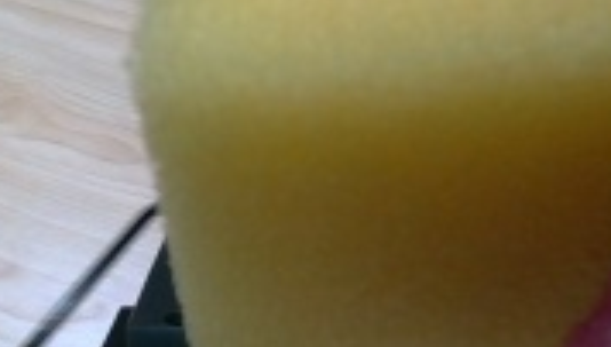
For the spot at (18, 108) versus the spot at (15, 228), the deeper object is the spot at (18, 108).
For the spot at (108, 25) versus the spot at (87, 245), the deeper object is the spot at (108, 25).
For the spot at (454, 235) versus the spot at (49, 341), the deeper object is the spot at (49, 341).
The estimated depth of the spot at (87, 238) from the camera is 23.8 cm.
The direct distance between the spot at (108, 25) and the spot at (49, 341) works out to 14.5 cm.
